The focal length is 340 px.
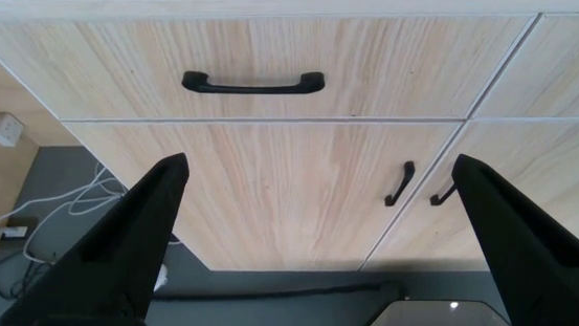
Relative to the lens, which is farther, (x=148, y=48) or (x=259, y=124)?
(x=259, y=124)

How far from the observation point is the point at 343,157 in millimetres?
449

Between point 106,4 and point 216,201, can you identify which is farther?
point 216,201

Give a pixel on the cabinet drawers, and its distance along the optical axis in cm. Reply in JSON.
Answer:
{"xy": [267, 56], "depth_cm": 30.5}

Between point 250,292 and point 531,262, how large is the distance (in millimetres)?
985

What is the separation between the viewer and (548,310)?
0.267 feet

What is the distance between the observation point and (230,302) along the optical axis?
0.988 m

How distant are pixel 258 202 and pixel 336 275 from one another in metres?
0.542

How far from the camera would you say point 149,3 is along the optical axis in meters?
0.264

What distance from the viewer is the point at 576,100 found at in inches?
13.81

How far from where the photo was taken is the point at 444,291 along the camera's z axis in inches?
39.38

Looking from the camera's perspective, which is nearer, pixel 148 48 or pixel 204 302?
pixel 148 48

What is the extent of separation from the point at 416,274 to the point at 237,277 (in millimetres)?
529

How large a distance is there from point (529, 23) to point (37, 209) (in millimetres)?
1333

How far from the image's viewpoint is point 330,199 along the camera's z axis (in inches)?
22.11

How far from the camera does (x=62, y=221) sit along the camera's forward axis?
1108 mm

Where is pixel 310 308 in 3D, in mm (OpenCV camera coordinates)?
(61, 412, 978)

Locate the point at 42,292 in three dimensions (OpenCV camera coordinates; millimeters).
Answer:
(-51, 27, 73)
